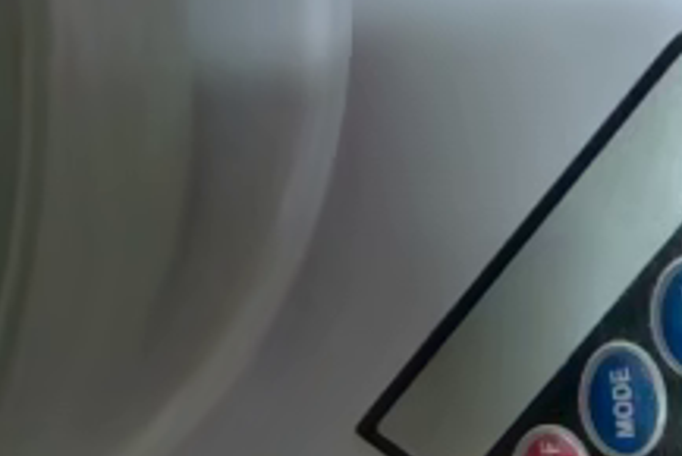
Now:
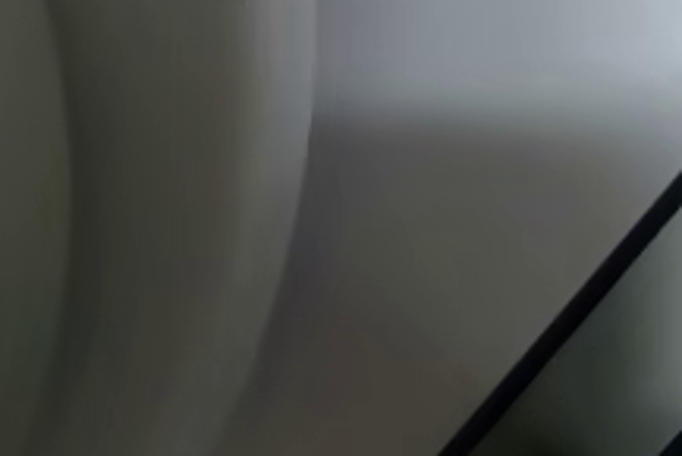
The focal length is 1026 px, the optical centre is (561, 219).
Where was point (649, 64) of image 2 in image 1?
[584, 44]
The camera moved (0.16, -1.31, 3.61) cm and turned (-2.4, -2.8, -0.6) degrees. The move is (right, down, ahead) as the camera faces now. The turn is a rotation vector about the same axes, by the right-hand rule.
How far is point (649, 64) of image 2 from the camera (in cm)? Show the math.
Match in image 1: (584, 44)
Lens distortion: small
With the camera's turn undone = (584, 44) rotated by (2.4, 2.8, 0.6) degrees = (637, -1)
Disparity in y = -1 - 64 = -65 px
Pixels from centre = -1 - 219 = -220 px
Depth = (focal length * move down - pixels from centre * move ahead) / disparity = (1026 * (-1.31) - (-220) * 3.61) / (-65) = (-1344.06 - (-794.2)) / (-65) = -549.86 / (-65) = 8.5 cm
